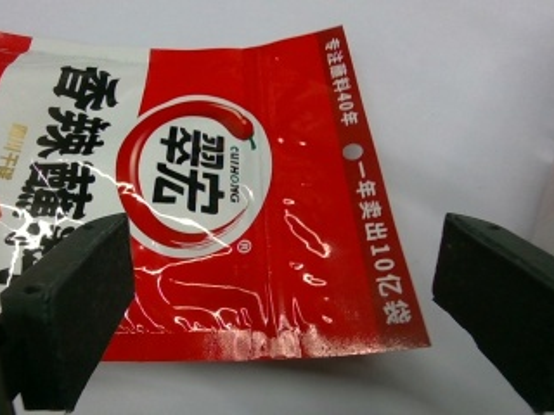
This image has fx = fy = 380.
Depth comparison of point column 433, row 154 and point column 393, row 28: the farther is point column 393, row 28.
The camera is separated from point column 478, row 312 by 8.6 centimeters.
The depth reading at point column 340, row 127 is 16.3 centimeters.
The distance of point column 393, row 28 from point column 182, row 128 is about 15.1 centimeters.
